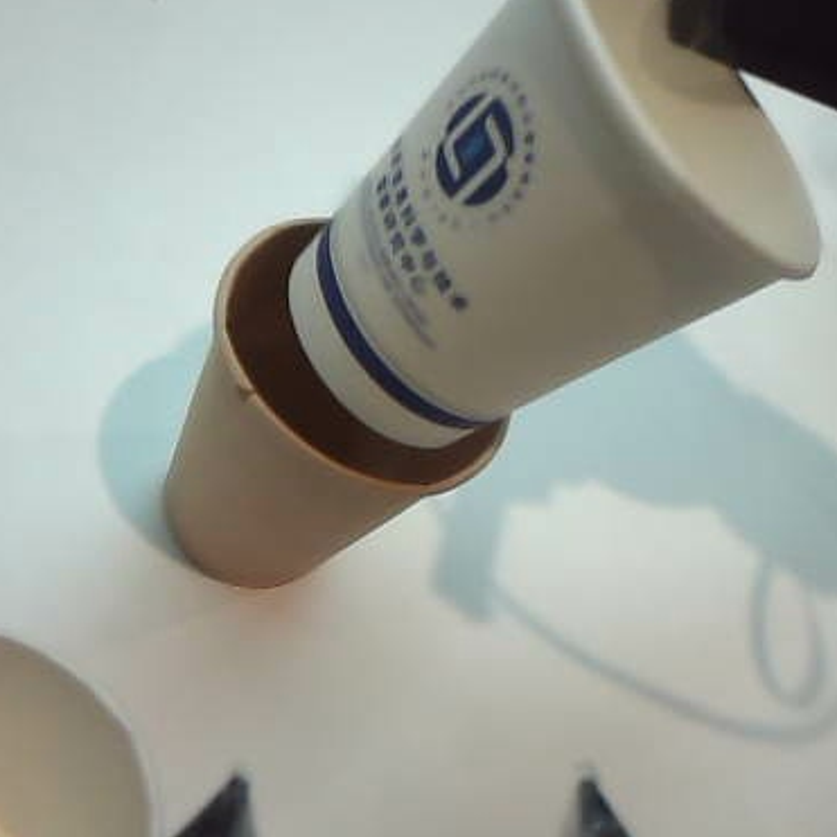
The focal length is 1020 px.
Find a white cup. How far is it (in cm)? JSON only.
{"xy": [594, 186], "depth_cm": 15.8}
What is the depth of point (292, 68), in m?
0.414
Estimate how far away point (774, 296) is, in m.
0.510
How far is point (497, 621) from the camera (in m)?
0.337
